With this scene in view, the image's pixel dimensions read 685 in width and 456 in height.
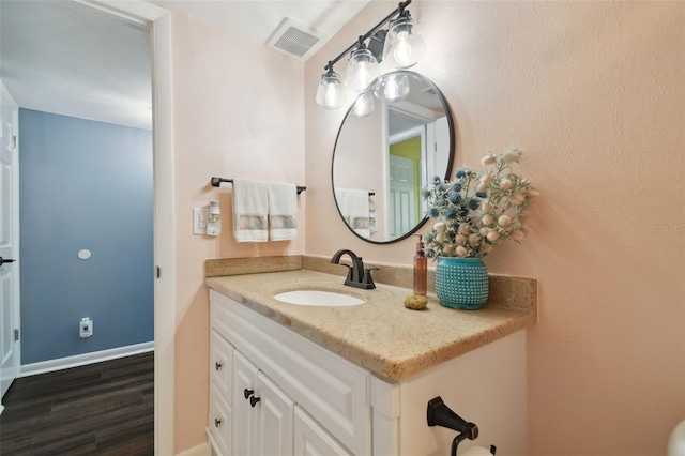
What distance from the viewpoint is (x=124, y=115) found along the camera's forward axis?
7.91 ft

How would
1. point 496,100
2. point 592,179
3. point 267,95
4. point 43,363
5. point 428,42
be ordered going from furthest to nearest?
point 43,363 → point 267,95 → point 428,42 → point 496,100 → point 592,179

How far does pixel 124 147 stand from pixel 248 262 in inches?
79.3

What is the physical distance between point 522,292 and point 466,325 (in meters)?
0.26

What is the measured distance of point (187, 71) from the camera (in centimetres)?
142

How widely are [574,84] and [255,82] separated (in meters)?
1.44

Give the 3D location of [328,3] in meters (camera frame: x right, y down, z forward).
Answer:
(-0.07, -1.04, 1.36)

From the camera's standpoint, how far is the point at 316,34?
61.1 inches

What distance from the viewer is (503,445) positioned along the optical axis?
78 centimetres

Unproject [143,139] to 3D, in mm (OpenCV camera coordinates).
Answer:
(-1825, -812, 2703)

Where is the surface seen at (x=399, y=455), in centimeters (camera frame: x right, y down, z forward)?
(11, 42, 54)

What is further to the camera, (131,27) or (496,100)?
(131,27)

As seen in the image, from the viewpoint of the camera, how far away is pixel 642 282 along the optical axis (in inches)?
26.0

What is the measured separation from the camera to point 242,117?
61.7 inches

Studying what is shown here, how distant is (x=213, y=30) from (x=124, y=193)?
1827 mm

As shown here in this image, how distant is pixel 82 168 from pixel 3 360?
145 centimetres

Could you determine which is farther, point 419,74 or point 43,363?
point 43,363

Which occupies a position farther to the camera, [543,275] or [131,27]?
[131,27]

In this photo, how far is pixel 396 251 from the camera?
1.22m

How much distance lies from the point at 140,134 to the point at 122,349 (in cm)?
192

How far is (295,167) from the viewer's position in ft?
5.76

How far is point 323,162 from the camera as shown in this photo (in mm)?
1646

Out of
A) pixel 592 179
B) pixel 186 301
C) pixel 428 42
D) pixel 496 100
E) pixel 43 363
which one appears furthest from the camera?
pixel 43 363
